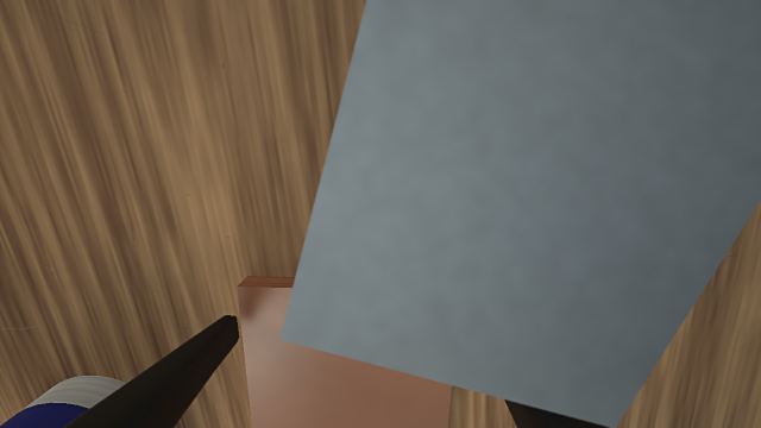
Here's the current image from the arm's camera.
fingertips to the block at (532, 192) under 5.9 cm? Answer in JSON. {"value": false}
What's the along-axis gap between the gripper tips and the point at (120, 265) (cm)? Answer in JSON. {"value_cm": 1.6}
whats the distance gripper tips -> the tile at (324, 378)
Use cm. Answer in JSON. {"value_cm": 3.4}
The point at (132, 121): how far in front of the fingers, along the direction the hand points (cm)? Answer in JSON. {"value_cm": 1.6}
